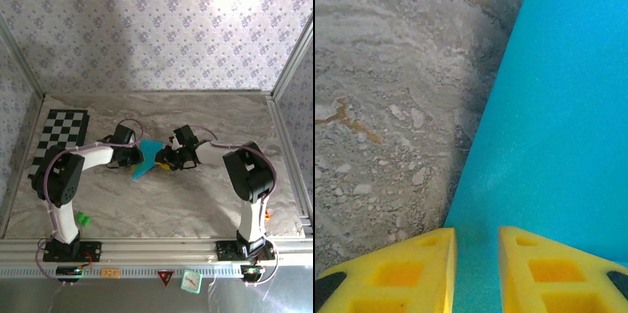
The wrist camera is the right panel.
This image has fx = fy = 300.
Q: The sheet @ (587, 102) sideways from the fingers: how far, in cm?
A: right 4.0
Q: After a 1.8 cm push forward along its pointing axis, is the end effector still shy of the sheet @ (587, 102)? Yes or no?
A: Yes.
